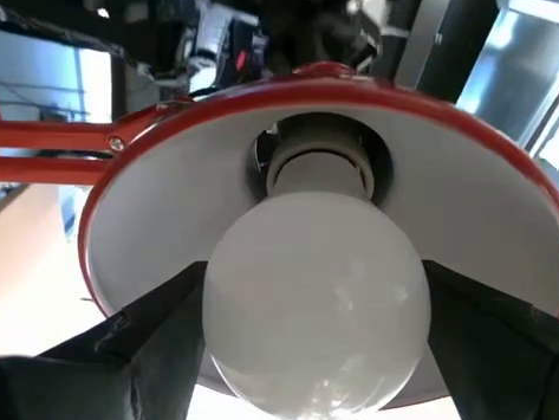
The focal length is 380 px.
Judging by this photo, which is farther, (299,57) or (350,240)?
(299,57)

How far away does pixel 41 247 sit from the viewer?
3.444 ft

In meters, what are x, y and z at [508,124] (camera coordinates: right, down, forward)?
(1.297, -0.482, 2.147)

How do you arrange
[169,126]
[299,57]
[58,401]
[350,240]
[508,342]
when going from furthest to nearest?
[299,57], [169,126], [350,240], [508,342], [58,401]

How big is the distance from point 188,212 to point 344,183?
6.2 centimetres

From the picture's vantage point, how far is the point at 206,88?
0.335 m

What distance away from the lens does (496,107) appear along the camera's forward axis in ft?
7.462

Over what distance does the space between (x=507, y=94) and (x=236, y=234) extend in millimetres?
2577

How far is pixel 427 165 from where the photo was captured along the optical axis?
0.117m

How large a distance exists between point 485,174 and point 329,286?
0.063 meters

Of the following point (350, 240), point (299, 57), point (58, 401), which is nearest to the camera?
point (58, 401)

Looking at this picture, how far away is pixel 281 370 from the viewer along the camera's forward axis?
82mm

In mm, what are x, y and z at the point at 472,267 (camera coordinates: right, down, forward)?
(69, 21, 137)

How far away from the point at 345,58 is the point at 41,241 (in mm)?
1060

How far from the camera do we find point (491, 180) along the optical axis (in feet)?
0.369

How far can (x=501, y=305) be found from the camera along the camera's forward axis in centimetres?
7.5

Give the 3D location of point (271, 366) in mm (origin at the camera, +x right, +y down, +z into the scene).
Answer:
(-2, 34, 82)

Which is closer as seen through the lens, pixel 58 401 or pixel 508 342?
pixel 58 401

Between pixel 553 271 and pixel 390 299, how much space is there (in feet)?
0.250

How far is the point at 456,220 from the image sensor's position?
129 millimetres

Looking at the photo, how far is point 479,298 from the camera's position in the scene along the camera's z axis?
79mm
